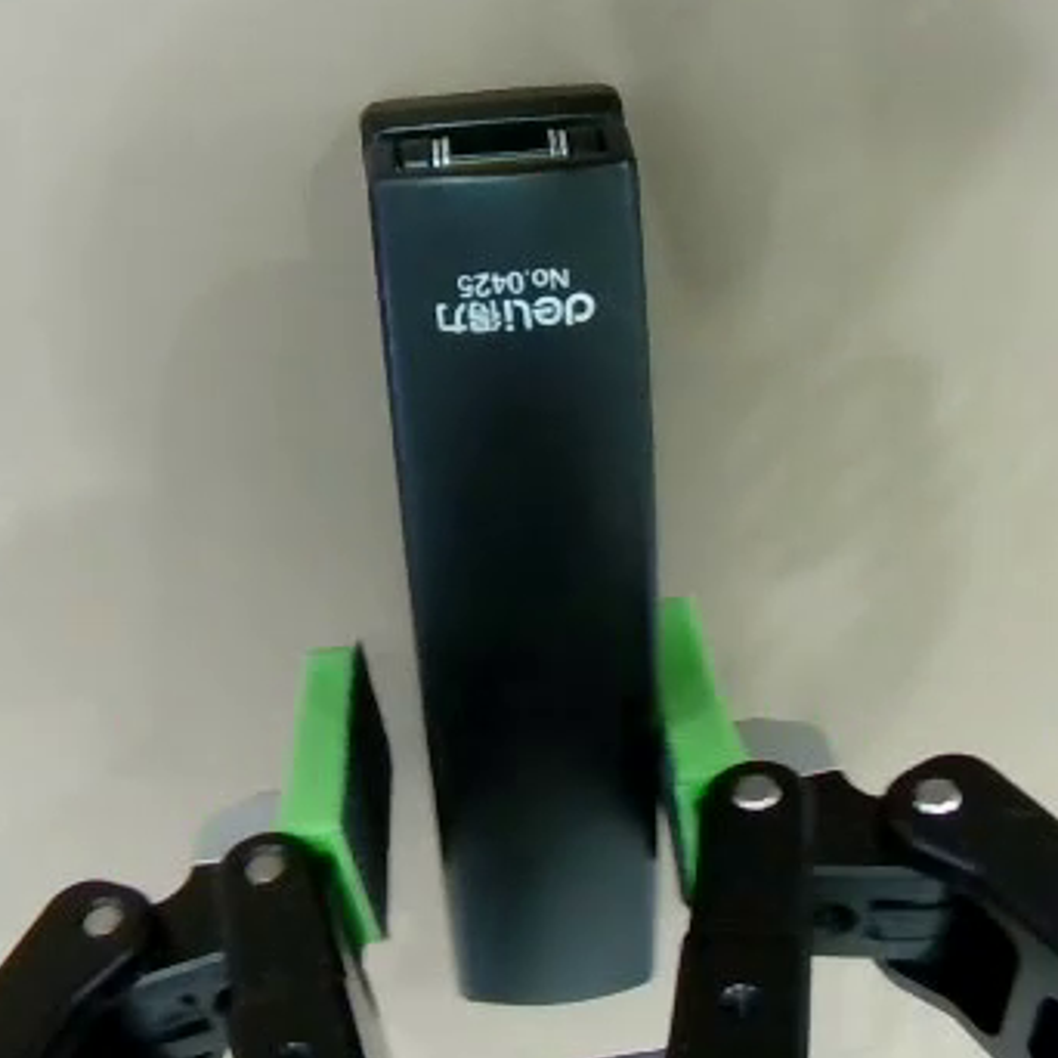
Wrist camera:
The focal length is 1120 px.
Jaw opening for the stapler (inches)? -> Approximately 1.2 inches
